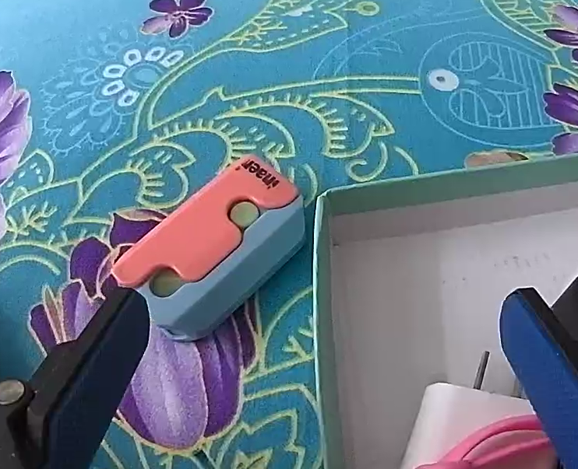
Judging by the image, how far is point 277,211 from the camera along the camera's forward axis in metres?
0.167

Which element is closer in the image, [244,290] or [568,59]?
[244,290]

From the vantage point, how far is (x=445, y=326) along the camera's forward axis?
0.153 m

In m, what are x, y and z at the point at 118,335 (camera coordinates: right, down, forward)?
(-0.038, 0.024, 0.102)

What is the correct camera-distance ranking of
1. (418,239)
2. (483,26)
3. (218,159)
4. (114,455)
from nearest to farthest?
(114,455), (418,239), (218,159), (483,26)

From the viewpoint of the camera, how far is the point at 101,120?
21.9cm

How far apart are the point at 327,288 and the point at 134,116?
134mm

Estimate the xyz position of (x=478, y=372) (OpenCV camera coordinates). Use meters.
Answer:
(0.060, 0.047, 0.142)

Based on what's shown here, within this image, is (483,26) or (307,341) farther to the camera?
(483,26)

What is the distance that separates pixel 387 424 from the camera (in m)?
0.139

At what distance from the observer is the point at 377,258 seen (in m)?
0.169

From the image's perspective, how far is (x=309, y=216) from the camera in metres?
0.184

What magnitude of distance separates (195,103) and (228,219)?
0.263 feet

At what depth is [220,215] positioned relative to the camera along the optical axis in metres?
0.168

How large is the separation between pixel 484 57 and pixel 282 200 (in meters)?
0.135

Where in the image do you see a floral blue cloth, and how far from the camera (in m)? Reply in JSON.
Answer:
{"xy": [324, 49], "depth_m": 0.227}

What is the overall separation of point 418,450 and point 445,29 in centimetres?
20.7

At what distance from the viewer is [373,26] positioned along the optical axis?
23.2cm
